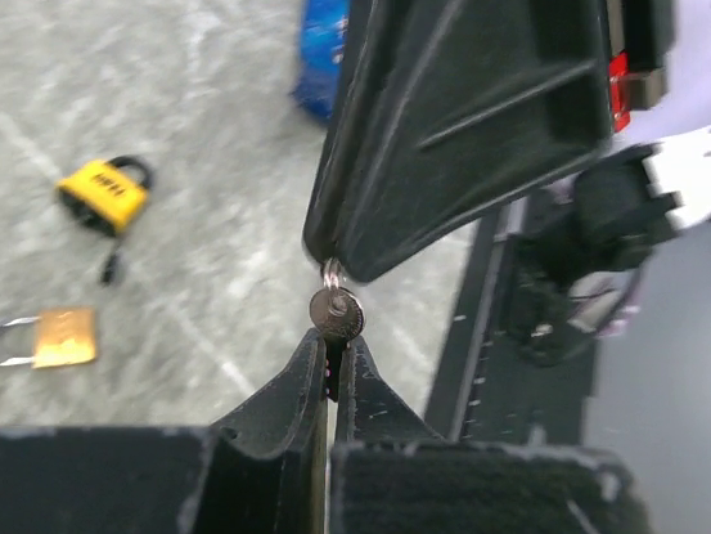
* **the brass padlock at pixel x=64, y=337 → the table at pixel x=210, y=102 length (centimetres):** 24
* **dist point x=599, y=402 to the yellow padlock at pixel x=103, y=192 (centimetres):** 46
* **distance camera to the table at pixel x=210, y=102 (centimetres):** 45
* **point x=352, y=391 distance to camera (centimetres):** 10
* **point x=203, y=160 distance to camera (centimetres):** 42
* **viewer distance to point x=464, y=19 (centimetres):** 11
* **camera range to the yellow padlock at pixel x=103, y=192 (centimetres):** 35
* **point x=464, y=19–point x=667, y=120 distance (centimetres):** 68
